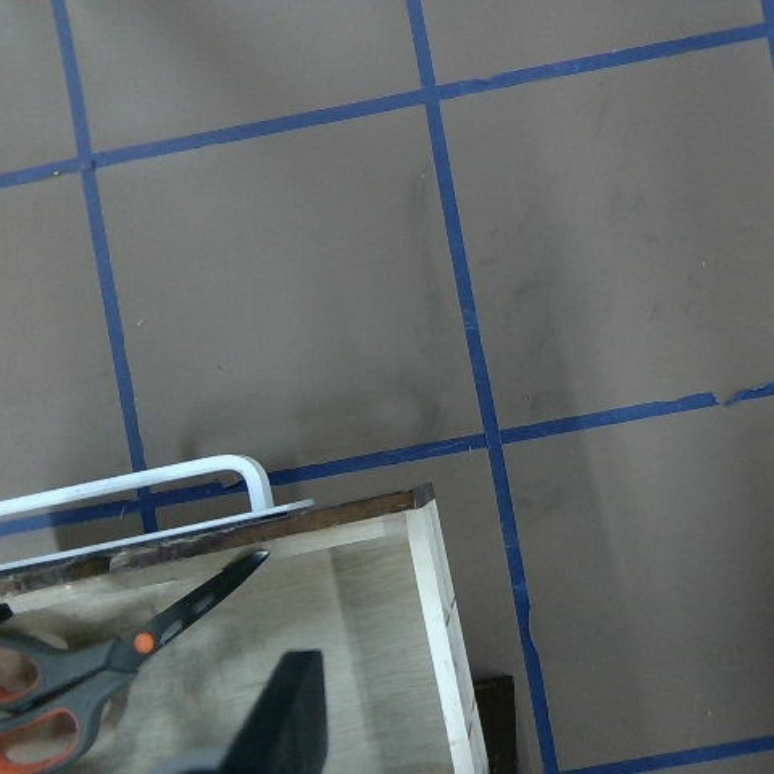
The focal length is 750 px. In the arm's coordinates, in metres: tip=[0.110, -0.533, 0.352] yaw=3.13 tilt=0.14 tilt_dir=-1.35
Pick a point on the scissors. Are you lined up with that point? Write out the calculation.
Scissors: pixel (57, 692)
Where the gripper would land: (529, 495)
Error right in the picture: about -0.229 m
Error up in the picture: about -0.077 m
Picture right, in the arm's axes = (cos(yaw), sin(yaw)) = (cos(3.13), sin(3.13)) = (-1.000, 0.012)
Picture up, in the arm's axes = (-sin(yaw), cos(yaw)) = (-0.012, -1.000)
Move = error right * picture right + error up * picture up = -0.229 * (-1.000, 0.012) + (-0.077) * (-0.012, -1.000) = (0.230, 0.074) m
New position = tip + move = (0.110, -0.533) + (0.230, 0.074) = (0.340, -0.459) m
Length of the move = sqrt(0.230^2 + 0.074^2) = 0.242 m
Lined up (within 0.02 m)? 0.242 >= 0.02, so no
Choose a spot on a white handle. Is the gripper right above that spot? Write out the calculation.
White handle: pixel (260, 499)
Where the gripper would land: (529, 495)
Error right in the picture: about -0.135 m
Error up in the picture: about 0.013 m
Picture right, in the arm's axes = (cos(yaw), sin(yaw)) = (cos(3.13), sin(3.13)) = (-1.000, 0.012)
Picture up, in the arm's axes = (-sin(yaw), cos(yaw)) = (-0.012, -1.000)
Move = error right * picture right + error up * picture up = -0.135 * (-1.000, 0.012) + 0.013 * (-0.012, -1.000) = (0.135, -0.015) m
New position = tip + move = (0.110, -0.533) + (0.135, -0.015) = (0.245, -0.548) m
Length of the move = sqrt(0.135^2 + (-0.015)^2) = 0.136 m
Lined up (within 0.02 m)? 0.136 >= 0.02, so no
